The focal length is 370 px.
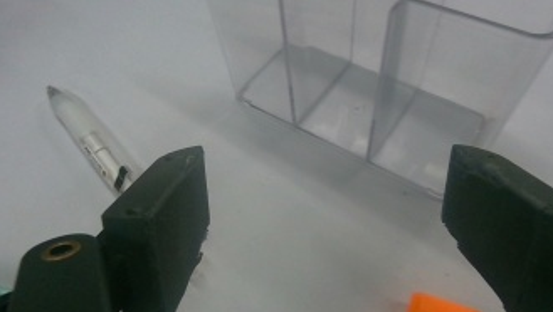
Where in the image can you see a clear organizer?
(390, 64)

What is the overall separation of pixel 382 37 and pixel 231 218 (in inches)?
3.86

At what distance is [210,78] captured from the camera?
0.219 metres

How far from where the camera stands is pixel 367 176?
0.554ft

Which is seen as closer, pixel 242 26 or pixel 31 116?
pixel 242 26

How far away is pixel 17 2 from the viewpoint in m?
0.289

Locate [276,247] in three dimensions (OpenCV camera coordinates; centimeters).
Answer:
(0.0, 3.9, 15.4)

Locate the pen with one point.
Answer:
[86,140]

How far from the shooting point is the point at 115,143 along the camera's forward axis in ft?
0.647

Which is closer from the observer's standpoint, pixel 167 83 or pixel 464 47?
pixel 464 47

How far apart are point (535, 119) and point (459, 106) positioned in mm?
94

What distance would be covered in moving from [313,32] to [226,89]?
0.091 metres

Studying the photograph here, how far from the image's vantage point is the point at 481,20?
9.1 cm

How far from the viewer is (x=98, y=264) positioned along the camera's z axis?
0.064m

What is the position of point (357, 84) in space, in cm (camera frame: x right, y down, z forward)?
(3.1, -2.7, 13.9)

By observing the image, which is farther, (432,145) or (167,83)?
(167,83)

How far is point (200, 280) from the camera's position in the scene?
149 millimetres

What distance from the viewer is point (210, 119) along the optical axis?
0.656 ft

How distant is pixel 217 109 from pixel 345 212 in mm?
91
